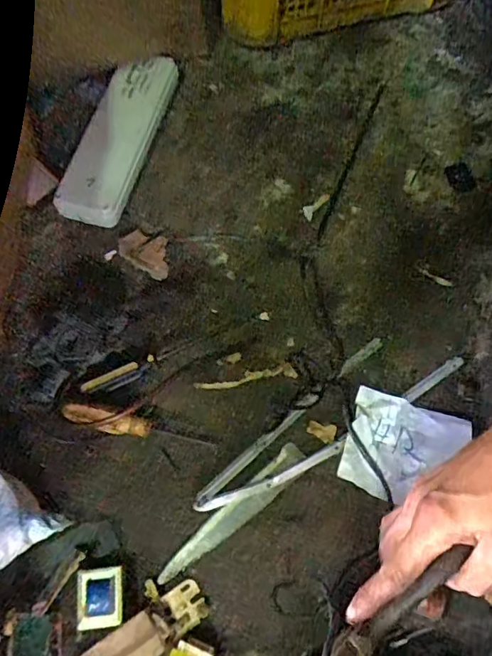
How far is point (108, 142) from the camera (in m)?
0.654
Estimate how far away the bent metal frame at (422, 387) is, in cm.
57.0
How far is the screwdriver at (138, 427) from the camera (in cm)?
55.0
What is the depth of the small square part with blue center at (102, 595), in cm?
48.6
